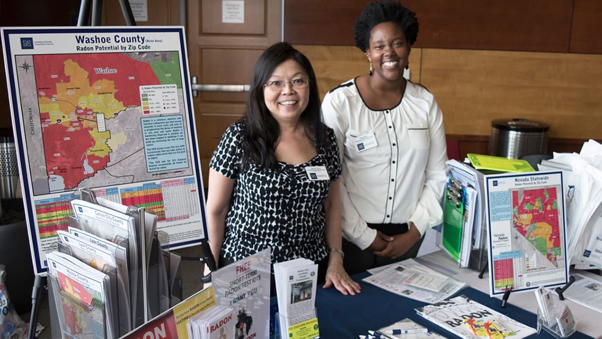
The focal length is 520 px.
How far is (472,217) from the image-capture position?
6.08 ft

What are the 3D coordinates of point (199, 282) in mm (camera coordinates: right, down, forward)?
(-660, 737, 3369)

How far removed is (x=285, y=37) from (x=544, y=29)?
204cm

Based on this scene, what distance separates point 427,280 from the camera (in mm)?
1839

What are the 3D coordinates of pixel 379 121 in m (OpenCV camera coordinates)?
(0.32, -0.19, 2.08)

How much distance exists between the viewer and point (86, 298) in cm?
113

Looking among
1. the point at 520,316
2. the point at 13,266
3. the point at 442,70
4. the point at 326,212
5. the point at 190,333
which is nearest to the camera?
the point at 190,333

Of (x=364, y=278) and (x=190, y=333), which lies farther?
(x=364, y=278)

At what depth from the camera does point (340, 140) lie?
81.4 inches

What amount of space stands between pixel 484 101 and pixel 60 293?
3.73m

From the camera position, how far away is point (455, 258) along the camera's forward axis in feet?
6.44

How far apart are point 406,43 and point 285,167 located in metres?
0.76

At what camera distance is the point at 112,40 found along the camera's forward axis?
1.72 metres

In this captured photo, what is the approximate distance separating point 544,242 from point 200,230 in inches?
47.1

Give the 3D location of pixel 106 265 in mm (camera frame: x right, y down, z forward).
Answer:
(-432, 213, 1145)

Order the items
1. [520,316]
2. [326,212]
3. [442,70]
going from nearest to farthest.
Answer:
1. [520,316]
2. [326,212]
3. [442,70]

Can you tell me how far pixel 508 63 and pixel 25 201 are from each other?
3698 millimetres

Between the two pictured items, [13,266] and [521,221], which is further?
[13,266]

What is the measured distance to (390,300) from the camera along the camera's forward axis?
5.55 ft

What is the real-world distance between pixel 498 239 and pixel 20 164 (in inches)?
60.3

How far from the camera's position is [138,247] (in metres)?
1.18

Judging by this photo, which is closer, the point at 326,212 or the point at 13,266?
the point at 326,212

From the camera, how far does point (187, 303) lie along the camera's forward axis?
1.05 metres
